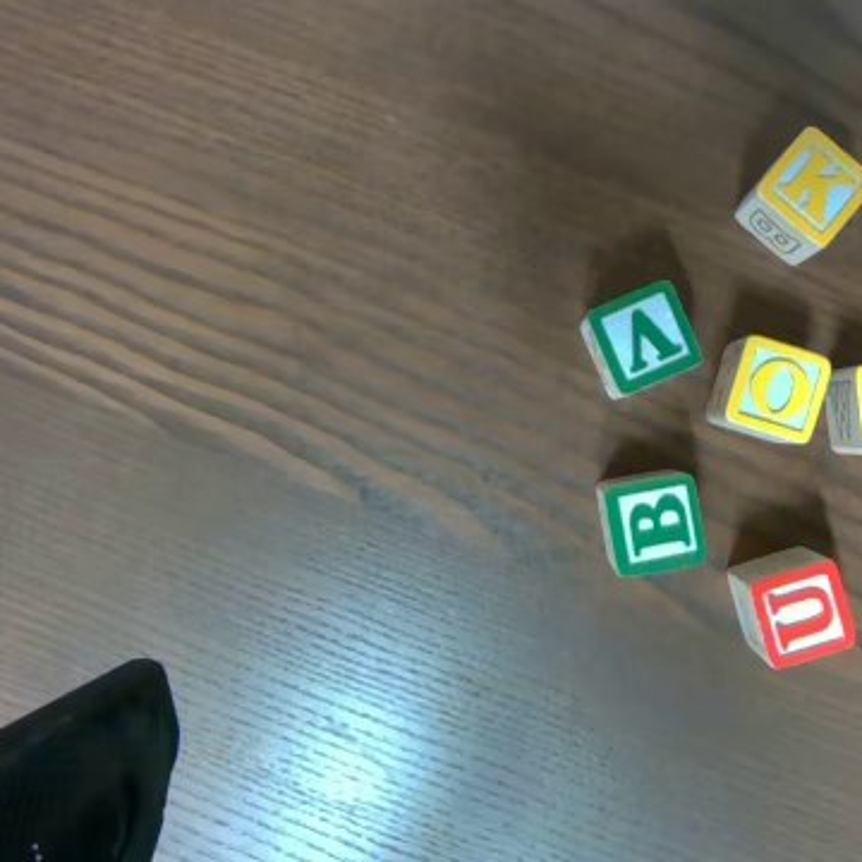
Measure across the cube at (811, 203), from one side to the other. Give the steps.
Actual size ≈ 3.0 cm
Opposite edges: (771, 169), (840, 228)
Apparent size = sqrt((840 - 771)^2 + (228 - 169)^2) = 91 px
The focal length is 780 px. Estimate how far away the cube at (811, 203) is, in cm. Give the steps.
Depth = focal length * actual size / apparent size = 780 * 3.0 / 91 = 25.7 cm
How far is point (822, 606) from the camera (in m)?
0.26
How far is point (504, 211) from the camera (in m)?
0.28
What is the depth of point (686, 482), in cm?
25.5
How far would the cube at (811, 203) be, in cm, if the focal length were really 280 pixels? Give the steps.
Depth = focal length * actual size / apparent size = 280 * 3.0 / 91 = 9.2 cm
